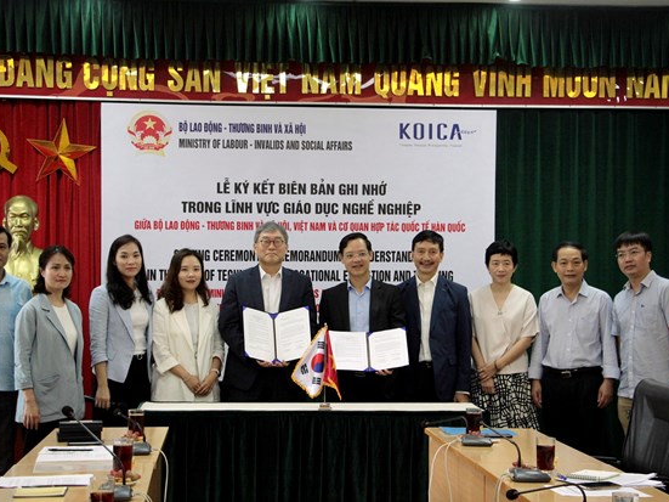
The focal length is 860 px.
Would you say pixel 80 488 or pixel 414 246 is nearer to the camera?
pixel 80 488

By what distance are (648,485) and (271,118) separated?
382 cm

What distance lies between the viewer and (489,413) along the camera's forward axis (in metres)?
4.85

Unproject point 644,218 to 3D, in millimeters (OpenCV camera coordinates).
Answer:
(2225, -236, 6180)

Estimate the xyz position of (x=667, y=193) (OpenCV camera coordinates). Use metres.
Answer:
(2.40, -0.41, 6.20)

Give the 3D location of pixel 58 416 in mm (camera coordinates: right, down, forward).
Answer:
(-1347, 807, 4168)

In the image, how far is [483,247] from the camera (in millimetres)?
5954

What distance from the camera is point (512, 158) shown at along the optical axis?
611 centimetres

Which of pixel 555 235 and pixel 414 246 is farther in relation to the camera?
pixel 555 235

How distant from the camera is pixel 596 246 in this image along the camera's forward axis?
6.14 metres

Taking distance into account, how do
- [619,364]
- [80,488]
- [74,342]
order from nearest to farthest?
1. [80,488]
2. [74,342]
3. [619,364]

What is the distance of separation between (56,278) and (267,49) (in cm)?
231

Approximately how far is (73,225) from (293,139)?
160 cm

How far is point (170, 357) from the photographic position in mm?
4650

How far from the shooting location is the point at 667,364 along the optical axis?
16.2 ft

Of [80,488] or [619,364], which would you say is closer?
[80,488]

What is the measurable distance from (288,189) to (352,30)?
1.15 metres

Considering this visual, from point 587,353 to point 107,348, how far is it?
8.96 ft

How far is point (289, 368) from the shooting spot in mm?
4736

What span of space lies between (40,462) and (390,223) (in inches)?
136

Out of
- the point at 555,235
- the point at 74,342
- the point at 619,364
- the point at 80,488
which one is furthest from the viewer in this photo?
the point at 555,235

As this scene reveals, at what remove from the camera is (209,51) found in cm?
566

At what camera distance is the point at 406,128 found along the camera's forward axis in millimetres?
5944
